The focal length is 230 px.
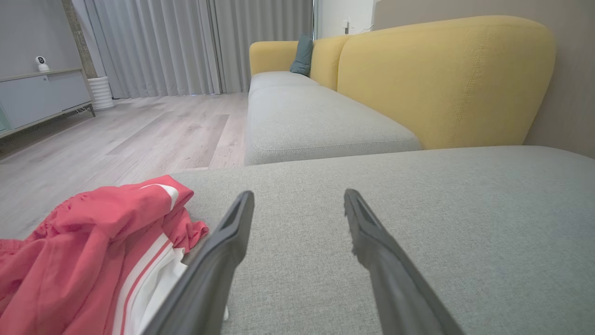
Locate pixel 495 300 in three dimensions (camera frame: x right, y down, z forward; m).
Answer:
(0.190, 0.118, 0.208)

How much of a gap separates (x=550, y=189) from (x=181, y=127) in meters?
2.233

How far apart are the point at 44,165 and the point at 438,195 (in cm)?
207.8

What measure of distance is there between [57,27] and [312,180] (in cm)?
370.2

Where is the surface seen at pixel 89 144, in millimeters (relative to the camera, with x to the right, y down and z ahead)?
(-1569, -249, 1659)

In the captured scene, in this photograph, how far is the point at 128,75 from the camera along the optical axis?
3.243 metres

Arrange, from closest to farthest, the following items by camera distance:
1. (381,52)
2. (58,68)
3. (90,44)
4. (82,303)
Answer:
1. (82,303)
2. (381,52)
3. (58,68)
4. (90,44)

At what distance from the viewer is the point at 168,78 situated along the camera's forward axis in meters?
3.350

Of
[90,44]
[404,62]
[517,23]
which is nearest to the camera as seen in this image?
[517,23]

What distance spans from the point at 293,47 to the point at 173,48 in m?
1.875

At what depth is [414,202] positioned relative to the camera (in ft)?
1.090

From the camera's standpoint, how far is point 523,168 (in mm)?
423

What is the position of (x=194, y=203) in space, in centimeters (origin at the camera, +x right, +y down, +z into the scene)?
(-16.2, 4.1, 35.6)

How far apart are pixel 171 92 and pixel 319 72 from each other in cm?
262.0

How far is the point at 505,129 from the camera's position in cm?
66.7

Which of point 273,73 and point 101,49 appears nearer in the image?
point 273,73

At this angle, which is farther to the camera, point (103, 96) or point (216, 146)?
point (103, 96)

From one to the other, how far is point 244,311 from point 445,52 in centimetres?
82.9

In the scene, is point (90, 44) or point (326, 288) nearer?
point (326, 288)

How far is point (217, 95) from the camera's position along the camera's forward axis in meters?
3.396

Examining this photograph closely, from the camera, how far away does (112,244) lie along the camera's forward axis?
20.0cm

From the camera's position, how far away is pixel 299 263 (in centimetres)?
24.9

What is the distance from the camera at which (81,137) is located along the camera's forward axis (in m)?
1.811
